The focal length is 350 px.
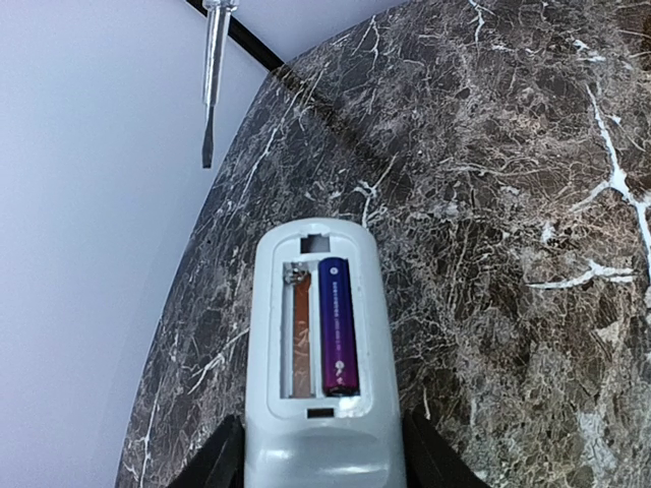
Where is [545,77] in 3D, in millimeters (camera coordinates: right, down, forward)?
(206, -151, 242)

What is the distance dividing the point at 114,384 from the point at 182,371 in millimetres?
191

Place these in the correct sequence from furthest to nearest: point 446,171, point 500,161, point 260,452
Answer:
point 446,171
point 500,161
point 260,452

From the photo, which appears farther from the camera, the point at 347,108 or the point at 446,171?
the point at 347,108

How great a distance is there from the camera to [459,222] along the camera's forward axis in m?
0.25

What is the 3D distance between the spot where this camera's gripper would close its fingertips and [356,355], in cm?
2.5

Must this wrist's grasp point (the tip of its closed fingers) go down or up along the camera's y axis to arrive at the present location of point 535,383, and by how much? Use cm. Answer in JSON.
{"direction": "down", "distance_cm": 2.7}

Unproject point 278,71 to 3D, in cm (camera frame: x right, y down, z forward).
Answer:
(-8.3, -37.1, 68.0)

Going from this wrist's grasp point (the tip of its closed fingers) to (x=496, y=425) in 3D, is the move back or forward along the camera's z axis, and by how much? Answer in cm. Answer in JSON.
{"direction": "forward", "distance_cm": 7.8}

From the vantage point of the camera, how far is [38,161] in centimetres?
42.0

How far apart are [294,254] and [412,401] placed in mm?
158

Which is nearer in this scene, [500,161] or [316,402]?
[316,402]

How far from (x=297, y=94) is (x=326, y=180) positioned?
9.78 inches

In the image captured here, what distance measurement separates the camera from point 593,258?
170mm

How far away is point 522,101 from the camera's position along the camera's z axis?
0.825 ft

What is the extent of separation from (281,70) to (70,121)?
0.43 metres

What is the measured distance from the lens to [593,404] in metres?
0.14

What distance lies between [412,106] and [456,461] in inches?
13.87

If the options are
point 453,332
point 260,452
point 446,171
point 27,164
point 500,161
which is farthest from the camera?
point 27,164

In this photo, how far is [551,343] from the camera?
0.17 metres

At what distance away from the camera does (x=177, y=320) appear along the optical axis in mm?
482

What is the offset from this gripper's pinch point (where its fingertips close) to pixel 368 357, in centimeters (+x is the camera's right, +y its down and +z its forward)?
(1.2, -2.3, 0.1)

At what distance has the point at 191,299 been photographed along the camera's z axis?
478mm

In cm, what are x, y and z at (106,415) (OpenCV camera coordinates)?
(-35.6, 28.7, 46.7)

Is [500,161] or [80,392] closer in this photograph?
[500,161]

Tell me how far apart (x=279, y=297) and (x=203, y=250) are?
441 mm

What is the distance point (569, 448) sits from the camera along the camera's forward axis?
13.5 centimetres
